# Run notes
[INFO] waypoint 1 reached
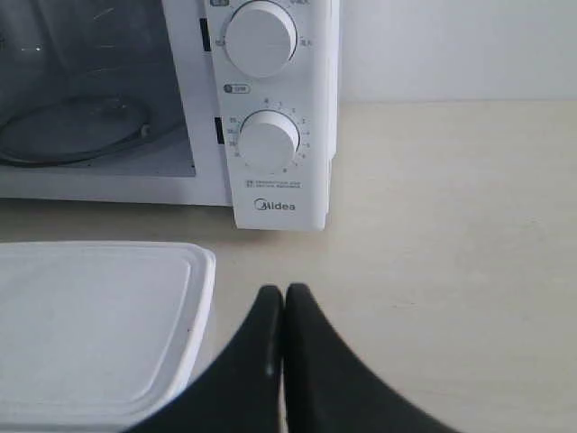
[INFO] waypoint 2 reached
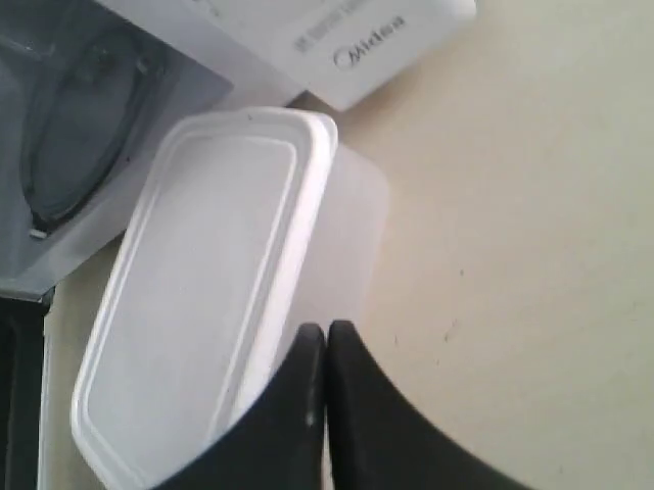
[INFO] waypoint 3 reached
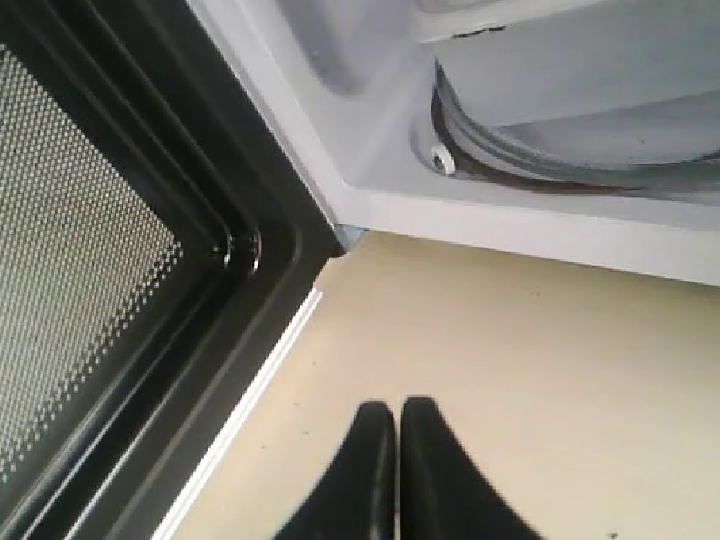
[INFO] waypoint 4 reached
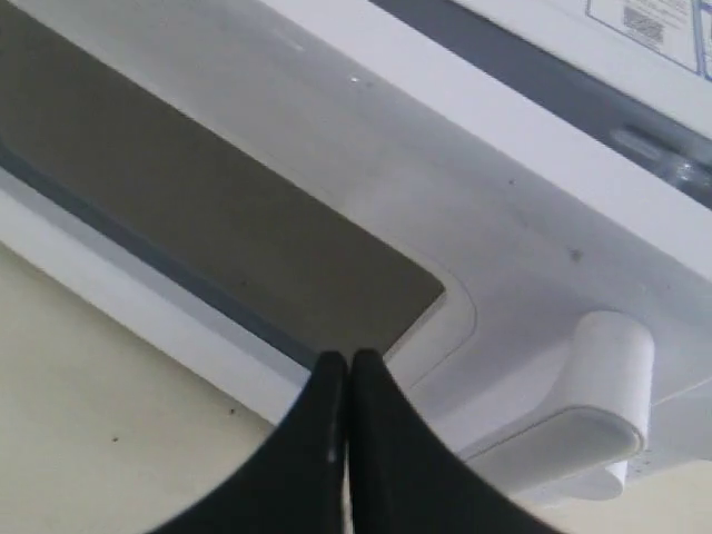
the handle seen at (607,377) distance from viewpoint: 5.5 inches.
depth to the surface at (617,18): 7.7 inches.
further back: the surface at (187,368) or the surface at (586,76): The surface at (187,368).
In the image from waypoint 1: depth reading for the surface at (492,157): 20.3 inches.
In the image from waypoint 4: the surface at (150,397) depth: 12.9 inches.
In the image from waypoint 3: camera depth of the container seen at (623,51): 10.3 inches.
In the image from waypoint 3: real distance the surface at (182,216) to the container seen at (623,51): 7.8 inches.
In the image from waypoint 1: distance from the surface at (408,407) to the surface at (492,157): 20.0 inches.
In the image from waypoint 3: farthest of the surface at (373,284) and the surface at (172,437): The surface at (373,284).
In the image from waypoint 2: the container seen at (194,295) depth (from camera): 8.8 inches.
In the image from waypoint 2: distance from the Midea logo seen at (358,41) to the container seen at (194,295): 5.2 inches.
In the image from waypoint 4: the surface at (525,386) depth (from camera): 7.6 inches.
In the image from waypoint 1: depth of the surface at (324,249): 15.8 inches.
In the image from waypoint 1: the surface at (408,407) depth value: 2.6 inches.
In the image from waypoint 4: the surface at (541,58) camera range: 6.7 inches.
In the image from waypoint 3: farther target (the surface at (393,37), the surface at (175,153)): The surface at (393,37).
